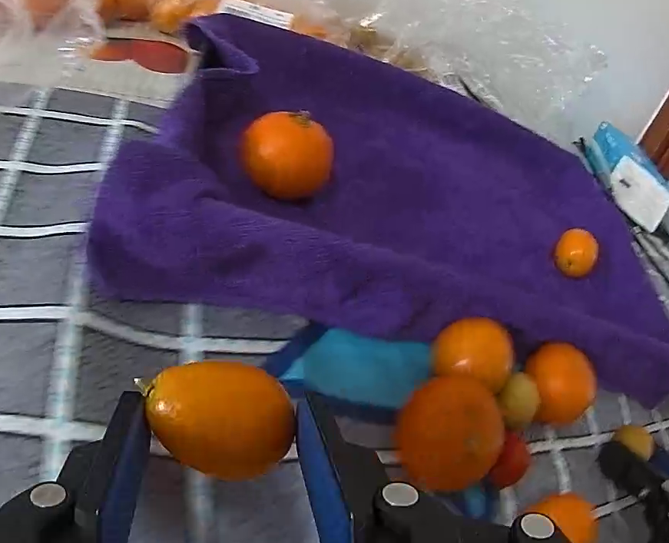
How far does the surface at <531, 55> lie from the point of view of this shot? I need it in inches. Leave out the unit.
16.3

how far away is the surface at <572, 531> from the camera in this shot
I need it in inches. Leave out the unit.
5.6

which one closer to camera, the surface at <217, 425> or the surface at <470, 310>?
surface at <217, 425>

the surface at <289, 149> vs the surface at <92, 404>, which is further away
surface at <289, 149>

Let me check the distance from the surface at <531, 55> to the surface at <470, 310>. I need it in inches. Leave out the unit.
13.9

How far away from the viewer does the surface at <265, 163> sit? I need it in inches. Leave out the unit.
7.9

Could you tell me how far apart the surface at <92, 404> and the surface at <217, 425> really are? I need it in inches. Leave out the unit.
2.0

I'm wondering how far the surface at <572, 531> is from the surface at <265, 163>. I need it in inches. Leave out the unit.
7.7

